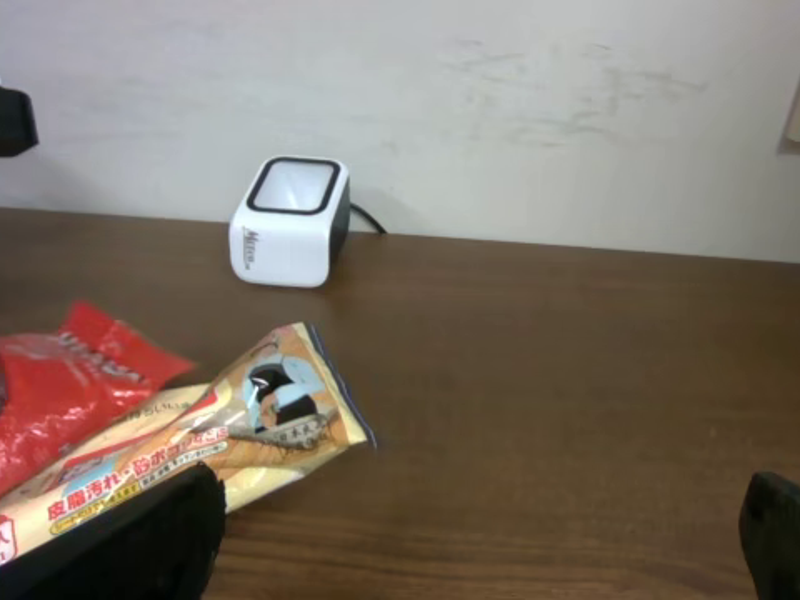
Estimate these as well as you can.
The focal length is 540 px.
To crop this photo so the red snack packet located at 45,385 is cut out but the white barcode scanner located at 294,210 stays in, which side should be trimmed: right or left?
Left
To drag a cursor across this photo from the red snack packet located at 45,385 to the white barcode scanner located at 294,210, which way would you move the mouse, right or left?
Right
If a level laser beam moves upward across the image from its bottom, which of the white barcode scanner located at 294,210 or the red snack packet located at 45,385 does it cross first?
The red snack packet
